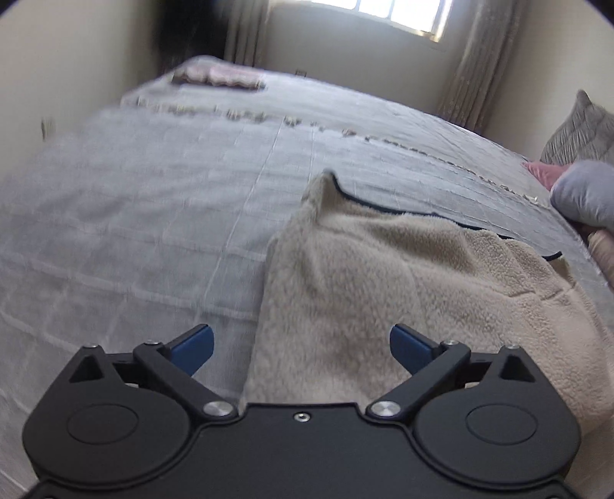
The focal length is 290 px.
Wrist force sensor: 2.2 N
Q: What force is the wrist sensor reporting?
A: The wrist sensor is reporting 2.2 N.
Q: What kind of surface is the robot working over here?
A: It is working over a bed with a grey cover marked by a pattern of lines.
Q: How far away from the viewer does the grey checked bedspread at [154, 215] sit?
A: 28.8 centimetres
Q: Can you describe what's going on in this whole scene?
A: A gripper with two dark, blue-tipped fingers is held over a bed with a grey, line-patterned cover. A cream or beige soft garment with dark trim lies in front of it, with pillows off to the right. A bright window and curtains are in the background, and a small pinkish bundle sits near the far end of the bed.
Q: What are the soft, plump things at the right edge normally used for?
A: Resting your head or leaning on
